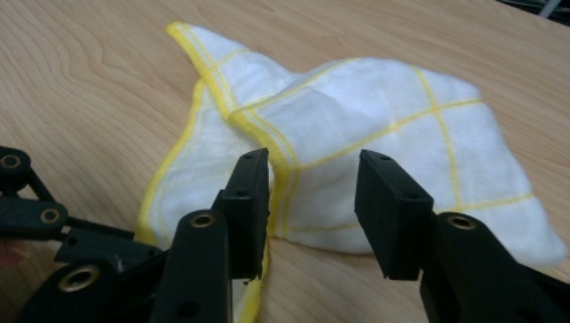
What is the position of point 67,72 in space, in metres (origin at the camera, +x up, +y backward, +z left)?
(0.071, -0.230, 0.172)

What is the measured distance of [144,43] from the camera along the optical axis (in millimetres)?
255

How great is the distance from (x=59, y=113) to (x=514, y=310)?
25.7 centimetres

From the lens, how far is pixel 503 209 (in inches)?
5.09

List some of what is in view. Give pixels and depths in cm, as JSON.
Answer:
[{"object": "cloth", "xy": [350, 128], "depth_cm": 12.0}]

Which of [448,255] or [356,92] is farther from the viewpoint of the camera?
[356,92]

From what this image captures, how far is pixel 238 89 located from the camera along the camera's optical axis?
0.192 meters

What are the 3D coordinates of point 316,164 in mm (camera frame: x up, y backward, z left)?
(-2, -126, -14)

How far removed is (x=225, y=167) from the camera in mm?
162

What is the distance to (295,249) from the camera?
15.3 cm

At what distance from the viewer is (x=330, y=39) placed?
0.872ft

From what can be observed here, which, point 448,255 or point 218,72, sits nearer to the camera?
point 448,255

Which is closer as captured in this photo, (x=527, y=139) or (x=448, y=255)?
(x=448, y=255)

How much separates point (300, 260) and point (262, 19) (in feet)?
0.763

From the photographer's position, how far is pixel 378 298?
0.140 m

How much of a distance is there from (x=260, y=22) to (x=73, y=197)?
0.707 feet

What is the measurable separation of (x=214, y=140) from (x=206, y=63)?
2.15 inches

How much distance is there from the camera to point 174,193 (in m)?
0.136
